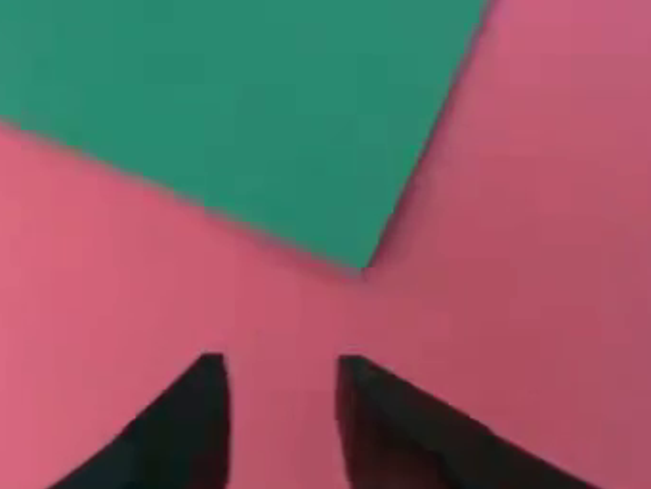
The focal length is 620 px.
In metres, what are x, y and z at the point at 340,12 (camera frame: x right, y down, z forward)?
(0.003, -0.050, 0.140)

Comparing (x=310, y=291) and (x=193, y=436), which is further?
(x=310, y=291)

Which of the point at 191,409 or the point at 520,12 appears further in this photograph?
the point at 520,12

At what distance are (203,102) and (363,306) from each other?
6.0 centimetres

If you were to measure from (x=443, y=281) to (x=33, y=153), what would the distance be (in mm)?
106

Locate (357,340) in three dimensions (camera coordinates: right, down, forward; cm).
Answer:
(0.6, 2.0, 13.1)

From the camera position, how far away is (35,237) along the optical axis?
5.90 inches

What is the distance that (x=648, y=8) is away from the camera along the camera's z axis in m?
0.127

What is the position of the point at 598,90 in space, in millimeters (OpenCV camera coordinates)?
(51, -29, 127)

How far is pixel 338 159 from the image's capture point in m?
0.136

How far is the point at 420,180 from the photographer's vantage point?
132 millimetres

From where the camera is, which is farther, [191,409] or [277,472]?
[277,472]

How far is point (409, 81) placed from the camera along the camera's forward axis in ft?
0.442

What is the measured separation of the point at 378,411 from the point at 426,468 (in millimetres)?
14

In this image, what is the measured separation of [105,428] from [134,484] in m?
0.091

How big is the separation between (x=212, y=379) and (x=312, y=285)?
4.9cm

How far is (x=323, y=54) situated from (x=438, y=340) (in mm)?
66

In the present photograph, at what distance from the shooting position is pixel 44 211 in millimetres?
150

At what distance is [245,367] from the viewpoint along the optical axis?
13.5 cm

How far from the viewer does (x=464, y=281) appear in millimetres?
128

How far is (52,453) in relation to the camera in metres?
0.142
